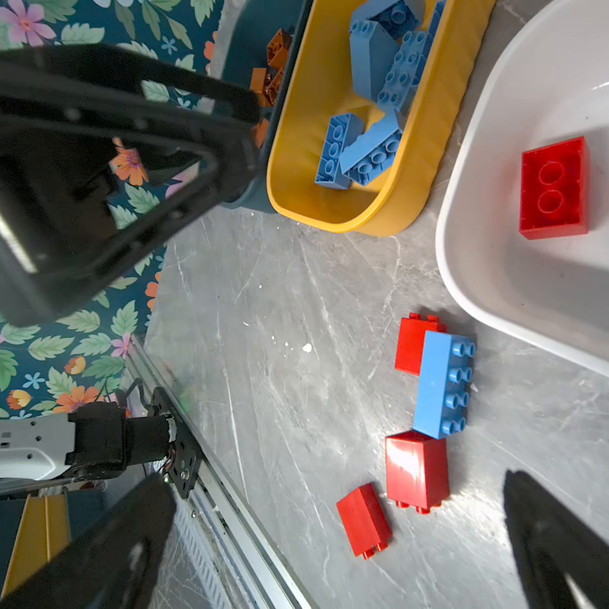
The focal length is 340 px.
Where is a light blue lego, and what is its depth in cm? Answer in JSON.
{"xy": [439, 419], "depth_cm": 22.1}
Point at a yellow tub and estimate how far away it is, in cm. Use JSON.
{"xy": [378, 208], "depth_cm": 23.8}
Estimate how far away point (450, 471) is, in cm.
24.1
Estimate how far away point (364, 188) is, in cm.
33.2
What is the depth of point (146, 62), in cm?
14.7
